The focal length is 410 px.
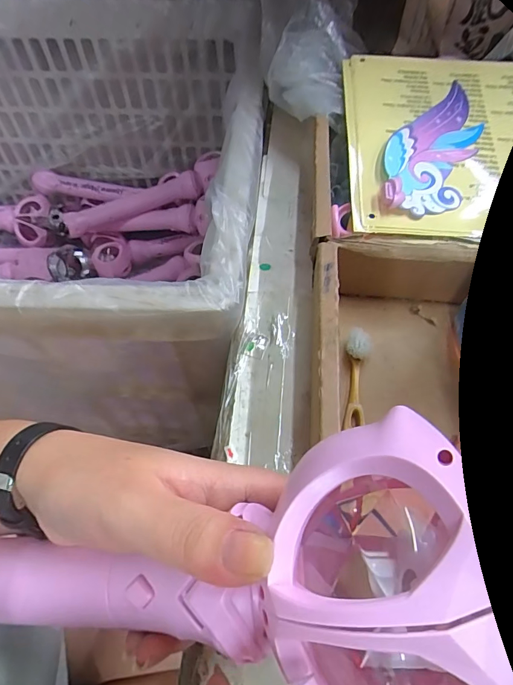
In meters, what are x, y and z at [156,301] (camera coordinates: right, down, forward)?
(-0.073, -0.030, 0.302)

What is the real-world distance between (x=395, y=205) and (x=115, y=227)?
25.05 inches

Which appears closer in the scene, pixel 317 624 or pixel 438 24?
pixel 317 624

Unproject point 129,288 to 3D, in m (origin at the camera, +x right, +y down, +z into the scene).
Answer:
(-0.093, -0.040, 0.305)

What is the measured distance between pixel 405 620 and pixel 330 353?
15.6 cm

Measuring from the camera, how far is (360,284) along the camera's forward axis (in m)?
0.32

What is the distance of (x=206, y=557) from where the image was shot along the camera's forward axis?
131 mm

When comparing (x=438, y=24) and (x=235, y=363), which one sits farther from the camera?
(x=438, y=24)

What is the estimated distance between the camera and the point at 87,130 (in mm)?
792

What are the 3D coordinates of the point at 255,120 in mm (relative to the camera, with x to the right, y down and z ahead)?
(-1, -226, 423)

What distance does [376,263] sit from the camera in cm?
30.1

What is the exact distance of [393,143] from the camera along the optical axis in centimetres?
35.6

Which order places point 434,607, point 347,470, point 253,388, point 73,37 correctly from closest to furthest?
1. point 434,607
2. point 347,470
3. point 253,388
4. point 73,37

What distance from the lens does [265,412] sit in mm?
279

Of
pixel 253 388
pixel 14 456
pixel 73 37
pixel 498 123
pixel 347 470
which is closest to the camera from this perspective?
pixel 347 470

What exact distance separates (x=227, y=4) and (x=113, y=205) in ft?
1.23

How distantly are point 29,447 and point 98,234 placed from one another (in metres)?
0.74

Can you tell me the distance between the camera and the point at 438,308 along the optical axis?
1.076 ft

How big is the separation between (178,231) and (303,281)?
533 millimetres

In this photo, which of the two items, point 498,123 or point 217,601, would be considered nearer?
point 217,601

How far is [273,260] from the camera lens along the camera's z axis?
1.181ft

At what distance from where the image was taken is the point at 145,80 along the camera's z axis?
71.3 centimetres

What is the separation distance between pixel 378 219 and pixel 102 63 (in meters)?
0.62
